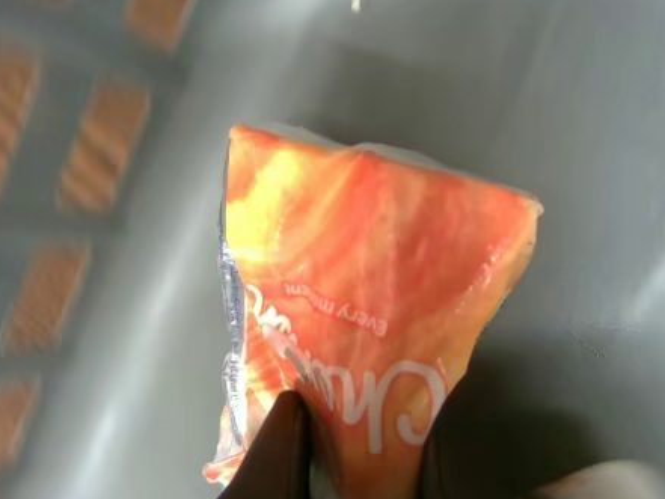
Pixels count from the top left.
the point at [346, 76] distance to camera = 10 centimetres.
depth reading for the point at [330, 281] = 8 centimetres.
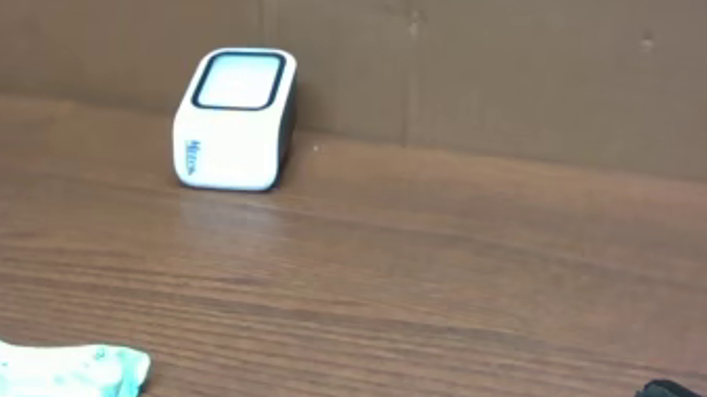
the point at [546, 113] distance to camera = 61 centimetres.
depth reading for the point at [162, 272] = 46 centimetres.
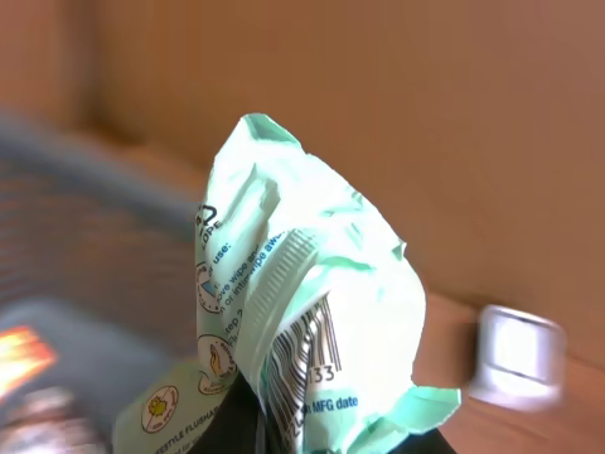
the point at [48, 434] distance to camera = 38 centimetres.
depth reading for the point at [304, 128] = 55 centimetres.
